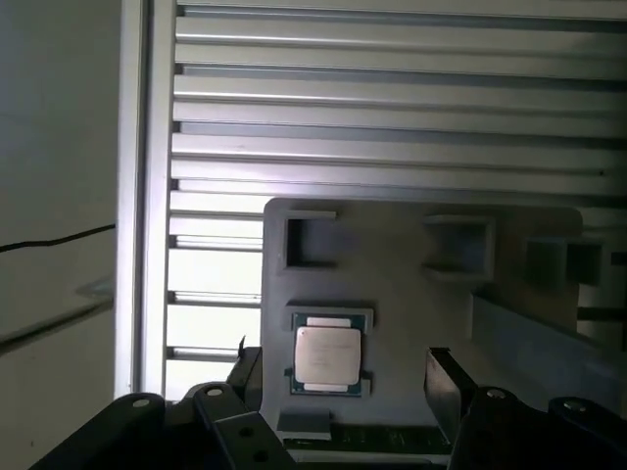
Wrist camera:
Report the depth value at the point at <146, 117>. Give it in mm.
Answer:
271 millimetres
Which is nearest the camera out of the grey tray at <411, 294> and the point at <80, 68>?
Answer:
the grey tray at <411, 294>
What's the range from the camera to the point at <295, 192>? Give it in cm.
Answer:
26.9 centimetres
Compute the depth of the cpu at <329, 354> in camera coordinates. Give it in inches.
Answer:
9.9 inches
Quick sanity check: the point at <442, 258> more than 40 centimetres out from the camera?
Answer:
no
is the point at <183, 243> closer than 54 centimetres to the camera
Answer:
yes
